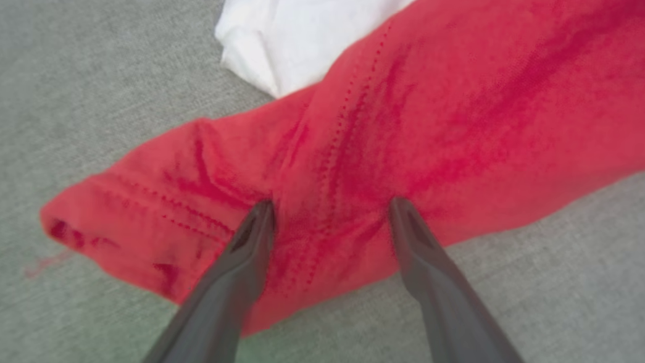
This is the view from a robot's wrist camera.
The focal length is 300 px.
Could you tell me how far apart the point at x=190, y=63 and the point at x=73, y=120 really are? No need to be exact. Around 0.05m.
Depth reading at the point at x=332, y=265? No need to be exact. Somewhere near 0.09m.
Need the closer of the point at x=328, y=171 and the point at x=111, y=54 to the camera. It looks like the point at x=328, y=171 is nearer.
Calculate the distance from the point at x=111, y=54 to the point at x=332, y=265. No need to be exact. roughly 0.11m
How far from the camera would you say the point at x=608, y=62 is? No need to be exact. It's roughly 0.10m from the lens.
